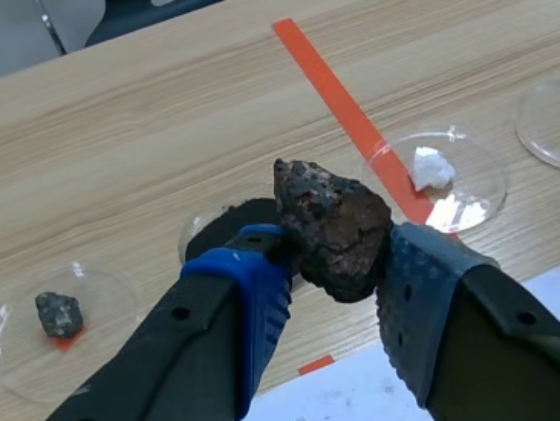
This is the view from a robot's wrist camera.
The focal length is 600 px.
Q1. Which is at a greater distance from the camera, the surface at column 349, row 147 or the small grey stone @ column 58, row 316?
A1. the surface at column 349, row 147

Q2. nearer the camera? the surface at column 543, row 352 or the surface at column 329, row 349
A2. the surface at column 543, row 352

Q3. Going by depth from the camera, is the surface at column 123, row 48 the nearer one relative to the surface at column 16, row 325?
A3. nope

